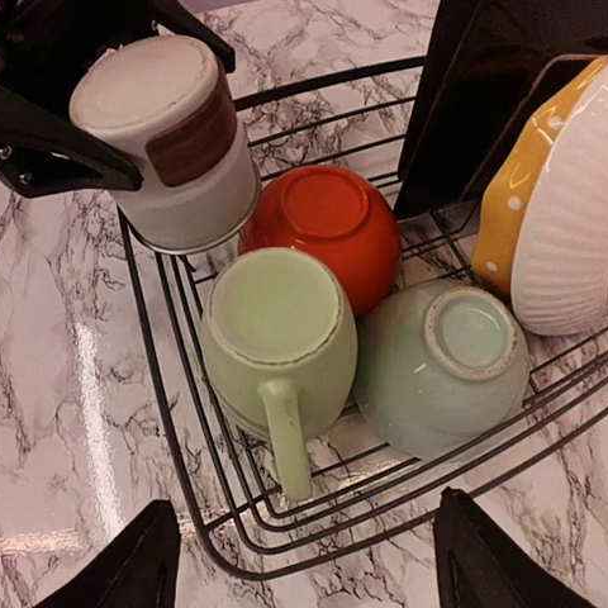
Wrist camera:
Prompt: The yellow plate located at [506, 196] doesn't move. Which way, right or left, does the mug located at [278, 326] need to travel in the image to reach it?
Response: right

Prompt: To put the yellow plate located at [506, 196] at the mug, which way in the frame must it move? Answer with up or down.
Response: down

